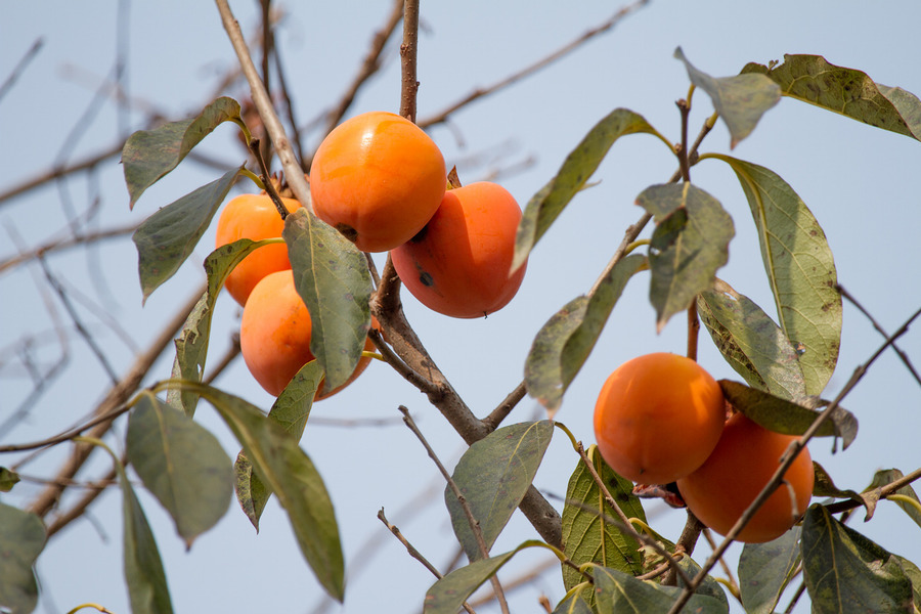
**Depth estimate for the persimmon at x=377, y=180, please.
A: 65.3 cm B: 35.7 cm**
A

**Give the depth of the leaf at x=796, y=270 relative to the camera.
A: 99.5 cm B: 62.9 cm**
B

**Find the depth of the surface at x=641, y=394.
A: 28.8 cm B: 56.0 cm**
B

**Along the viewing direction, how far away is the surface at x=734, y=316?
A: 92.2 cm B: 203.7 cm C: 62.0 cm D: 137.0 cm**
C

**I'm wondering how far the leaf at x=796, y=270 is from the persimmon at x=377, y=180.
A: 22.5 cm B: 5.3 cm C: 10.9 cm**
A

